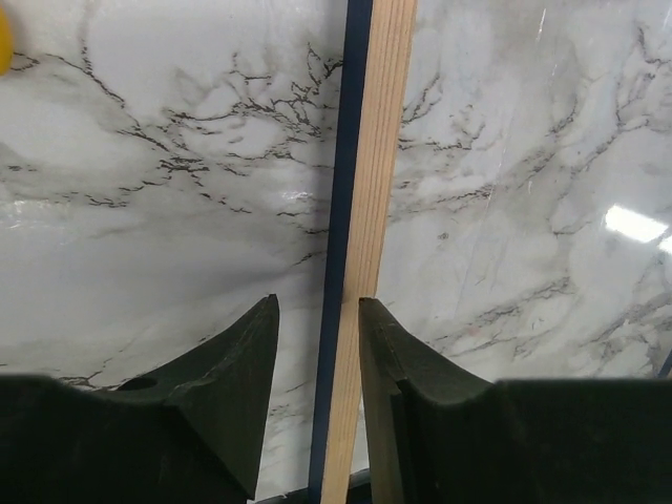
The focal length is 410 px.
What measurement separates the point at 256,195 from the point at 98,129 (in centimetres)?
5.3

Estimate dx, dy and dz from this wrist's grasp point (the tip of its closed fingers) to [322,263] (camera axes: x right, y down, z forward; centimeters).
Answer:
(0.0, -1.6, 2.3)

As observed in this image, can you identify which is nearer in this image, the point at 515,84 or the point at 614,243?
the point at 515,84

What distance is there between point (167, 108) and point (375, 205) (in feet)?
0.245

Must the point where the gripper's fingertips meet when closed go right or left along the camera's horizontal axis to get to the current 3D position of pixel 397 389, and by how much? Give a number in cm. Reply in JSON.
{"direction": "right", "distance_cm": 1.7}

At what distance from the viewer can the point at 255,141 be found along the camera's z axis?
0.141 meters

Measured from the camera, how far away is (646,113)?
0.209 metres

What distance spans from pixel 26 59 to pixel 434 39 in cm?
12.8

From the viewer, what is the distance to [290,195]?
0.505 feet

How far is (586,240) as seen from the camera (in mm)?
233

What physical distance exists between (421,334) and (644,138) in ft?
0.517

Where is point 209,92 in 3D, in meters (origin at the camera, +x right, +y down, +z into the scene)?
(-0.041, -0.052, 0.129)

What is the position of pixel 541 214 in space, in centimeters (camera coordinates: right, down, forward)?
(10.4, -2.2, 21.0)

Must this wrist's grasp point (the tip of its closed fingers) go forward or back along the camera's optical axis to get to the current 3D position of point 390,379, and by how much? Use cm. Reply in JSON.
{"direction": "back", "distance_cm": 7.1}

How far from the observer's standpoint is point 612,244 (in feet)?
0.802

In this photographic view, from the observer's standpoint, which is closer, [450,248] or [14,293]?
[14,293]

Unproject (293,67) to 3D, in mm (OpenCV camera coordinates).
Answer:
(-15, -63, 136)

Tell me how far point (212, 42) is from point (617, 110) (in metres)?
0.192

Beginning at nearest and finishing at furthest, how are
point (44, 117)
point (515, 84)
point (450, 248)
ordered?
1. point (44, 117)
2. point (515, 84)
3. point (450, 248)

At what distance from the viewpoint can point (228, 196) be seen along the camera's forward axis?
145 millimetres

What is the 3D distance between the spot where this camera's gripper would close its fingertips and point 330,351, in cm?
3.5

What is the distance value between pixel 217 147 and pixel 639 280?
0.931 feet

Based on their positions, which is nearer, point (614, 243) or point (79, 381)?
point (79, 381)

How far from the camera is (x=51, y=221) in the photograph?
0.127m

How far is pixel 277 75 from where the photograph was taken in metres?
0.135

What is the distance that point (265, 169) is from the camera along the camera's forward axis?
0.480 ft

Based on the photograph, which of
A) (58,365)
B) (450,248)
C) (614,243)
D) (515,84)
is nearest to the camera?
(58,365)
